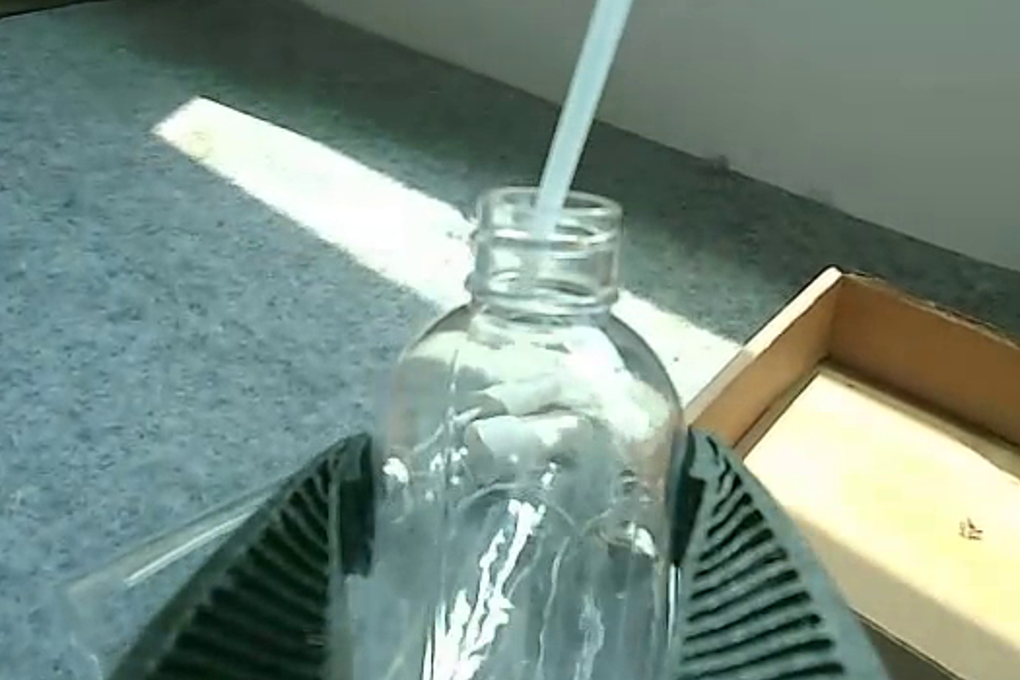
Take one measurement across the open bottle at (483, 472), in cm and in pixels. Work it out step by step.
Actual size ≈ 4.0 cm
Edges: (379, 464), (675, 488)
Size in the image = √((675 − 379)² + (488 − 464)²) = 297 px
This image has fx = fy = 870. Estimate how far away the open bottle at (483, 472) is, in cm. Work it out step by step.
Distance = focal length × actual size / size in the image = 870 × 4.0 / 297 = 11.7 cm
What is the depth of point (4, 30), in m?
0.578
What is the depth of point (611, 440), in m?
0.114
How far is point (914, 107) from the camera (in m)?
0.435
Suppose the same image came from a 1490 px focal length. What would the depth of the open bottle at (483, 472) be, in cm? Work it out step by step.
Distance = focal length × actual size / size in the image = 1490 × 4.0 / 297 = 20.1 cm
